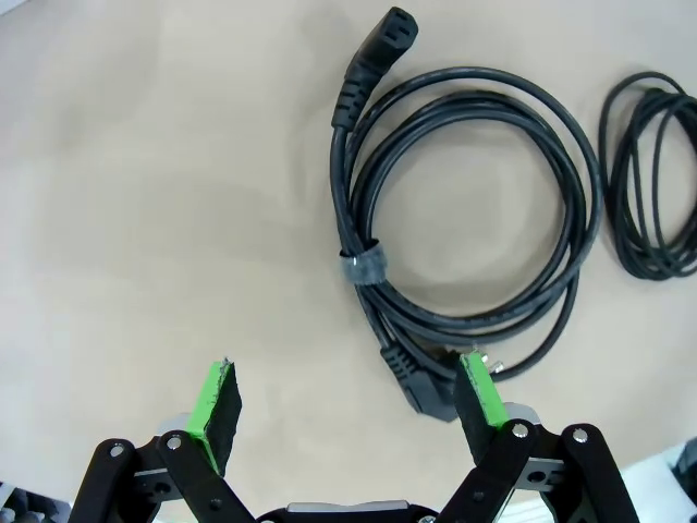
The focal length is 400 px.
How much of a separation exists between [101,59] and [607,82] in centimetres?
30.0

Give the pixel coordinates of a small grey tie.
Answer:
[365,265]

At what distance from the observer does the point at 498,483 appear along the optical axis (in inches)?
2.96

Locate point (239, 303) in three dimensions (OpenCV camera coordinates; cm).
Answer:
(-5.9, 2.0, 21.0)

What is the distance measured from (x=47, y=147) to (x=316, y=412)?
0.757ft

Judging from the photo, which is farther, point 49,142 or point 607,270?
point 607,270

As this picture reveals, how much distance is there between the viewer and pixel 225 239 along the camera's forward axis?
20.0cm

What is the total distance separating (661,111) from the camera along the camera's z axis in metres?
0.180

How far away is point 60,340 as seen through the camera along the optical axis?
0.208 meters

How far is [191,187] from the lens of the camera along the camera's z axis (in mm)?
192

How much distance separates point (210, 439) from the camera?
101 mm

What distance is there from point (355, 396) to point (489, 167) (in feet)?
0.504

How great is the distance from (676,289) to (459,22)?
25.5 centimetres

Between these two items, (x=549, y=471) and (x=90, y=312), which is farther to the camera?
(x=90, y=312)

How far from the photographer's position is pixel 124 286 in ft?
0.663

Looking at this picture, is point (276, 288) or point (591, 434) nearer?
point (591, 434)

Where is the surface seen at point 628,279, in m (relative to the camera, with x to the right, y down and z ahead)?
(0.196, 0.008, 0.226)

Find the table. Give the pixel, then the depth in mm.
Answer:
(131, 196), 190 mm

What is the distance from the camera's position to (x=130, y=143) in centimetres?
18.2
